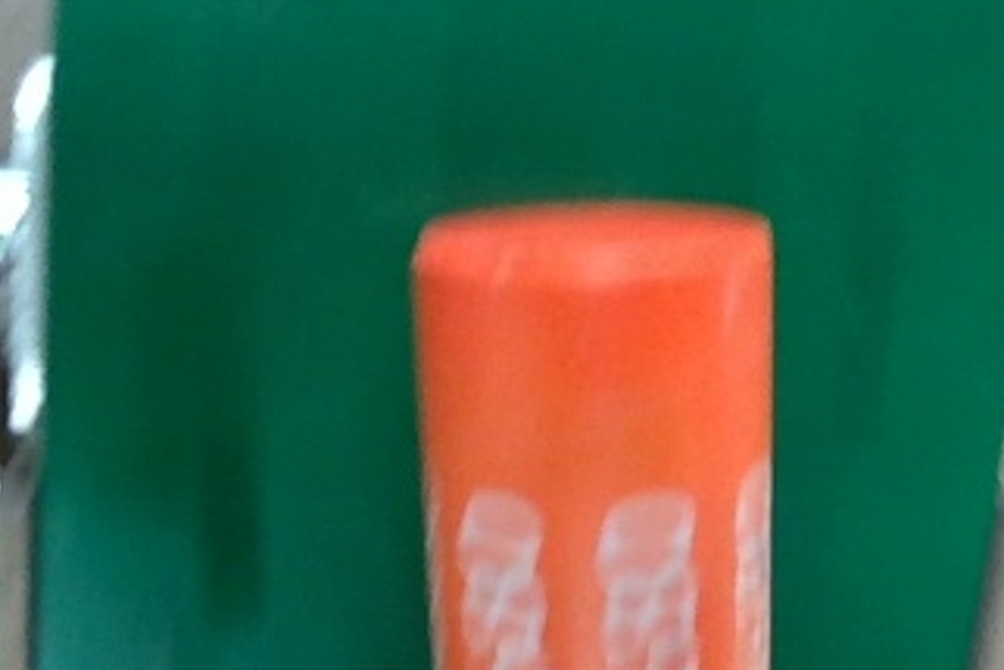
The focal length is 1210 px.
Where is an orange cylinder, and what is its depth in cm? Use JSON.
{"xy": [593, 546], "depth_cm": 14.4}
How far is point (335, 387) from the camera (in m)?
0.17
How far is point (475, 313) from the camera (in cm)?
14.3
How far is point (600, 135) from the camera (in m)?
0.17
